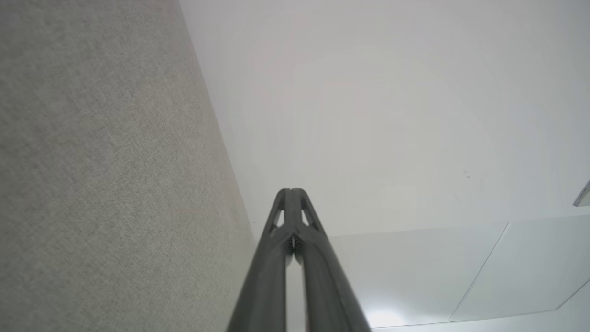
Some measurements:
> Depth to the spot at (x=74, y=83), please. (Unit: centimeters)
14.5 cm.
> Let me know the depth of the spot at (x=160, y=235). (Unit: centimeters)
21.6 cm.
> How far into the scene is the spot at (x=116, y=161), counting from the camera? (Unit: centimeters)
17.4 cm.
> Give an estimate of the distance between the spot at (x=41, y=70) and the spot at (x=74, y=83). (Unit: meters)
0.021 m.
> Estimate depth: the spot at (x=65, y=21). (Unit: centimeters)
13.9 cm.
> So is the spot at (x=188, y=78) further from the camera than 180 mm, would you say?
Yes.
